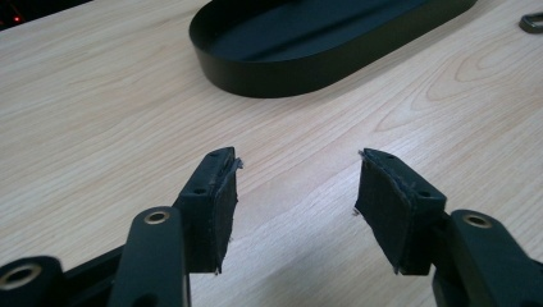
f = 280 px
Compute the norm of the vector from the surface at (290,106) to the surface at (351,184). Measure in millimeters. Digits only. 75
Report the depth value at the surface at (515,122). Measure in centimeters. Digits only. 16.1
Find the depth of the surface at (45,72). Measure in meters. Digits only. 0.286
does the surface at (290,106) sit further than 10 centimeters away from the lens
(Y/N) Y
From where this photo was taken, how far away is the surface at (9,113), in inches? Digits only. 9.6
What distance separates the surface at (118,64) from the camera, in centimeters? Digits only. 27.5
